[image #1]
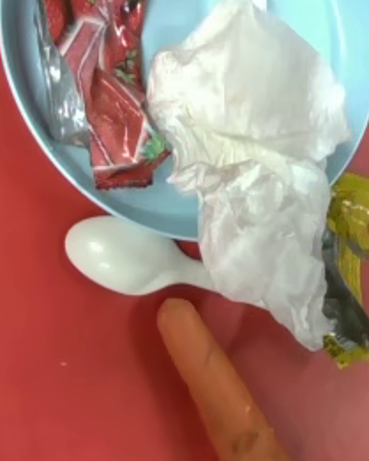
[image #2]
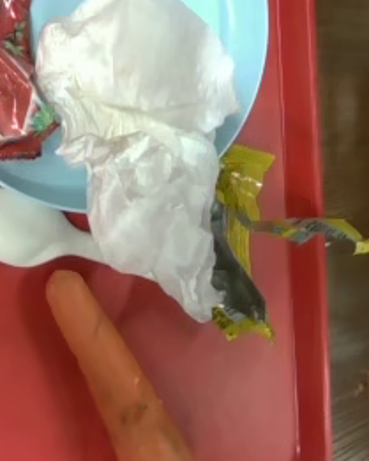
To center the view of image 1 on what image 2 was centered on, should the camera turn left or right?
Right.
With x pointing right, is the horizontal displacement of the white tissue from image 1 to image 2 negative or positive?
Negative.
